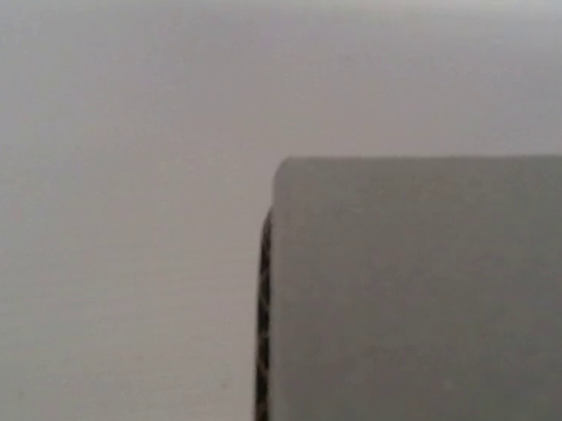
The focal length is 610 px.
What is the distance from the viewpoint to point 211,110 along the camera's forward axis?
0.739 feet

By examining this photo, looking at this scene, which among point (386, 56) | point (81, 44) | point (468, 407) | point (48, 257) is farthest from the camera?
point (386, 56)

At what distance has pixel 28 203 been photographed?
19.0 centimetres

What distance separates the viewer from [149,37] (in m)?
0.23

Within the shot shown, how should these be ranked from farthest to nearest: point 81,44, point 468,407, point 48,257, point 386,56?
point 386,56
point 81,44
point 48,257
point 468,407

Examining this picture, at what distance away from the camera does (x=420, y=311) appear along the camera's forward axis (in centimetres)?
6.1

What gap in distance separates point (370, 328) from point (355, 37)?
0.22 m

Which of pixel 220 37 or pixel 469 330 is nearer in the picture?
pixel 469 330

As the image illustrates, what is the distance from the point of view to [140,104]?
0.22 metres

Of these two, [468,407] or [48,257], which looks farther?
[48,257]

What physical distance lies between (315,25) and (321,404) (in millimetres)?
223

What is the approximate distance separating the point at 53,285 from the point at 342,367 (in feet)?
0.48

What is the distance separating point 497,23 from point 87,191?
21.1 centimetres

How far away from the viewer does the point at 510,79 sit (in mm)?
286

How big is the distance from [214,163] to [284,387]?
0.17 metres

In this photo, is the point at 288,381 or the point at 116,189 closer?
the point at 288,381

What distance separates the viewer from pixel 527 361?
0.191 ft

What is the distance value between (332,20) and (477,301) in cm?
21.8

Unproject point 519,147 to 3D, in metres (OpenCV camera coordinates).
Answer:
(0.107, -0.028, 0.271)

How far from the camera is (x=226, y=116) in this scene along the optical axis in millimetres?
226

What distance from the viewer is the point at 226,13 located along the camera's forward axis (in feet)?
0.80

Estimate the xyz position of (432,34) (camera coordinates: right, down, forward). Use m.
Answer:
(0.069, -0.078, 0.280)

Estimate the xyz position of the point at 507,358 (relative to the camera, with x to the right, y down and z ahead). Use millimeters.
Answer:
(22, 15, 58)
